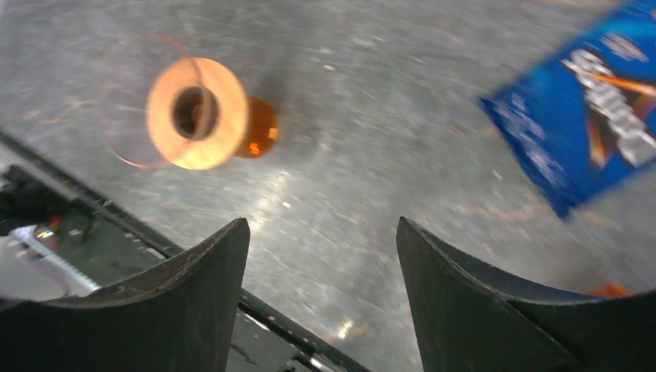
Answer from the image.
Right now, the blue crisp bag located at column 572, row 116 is 36.5 cm from the gripper tips.
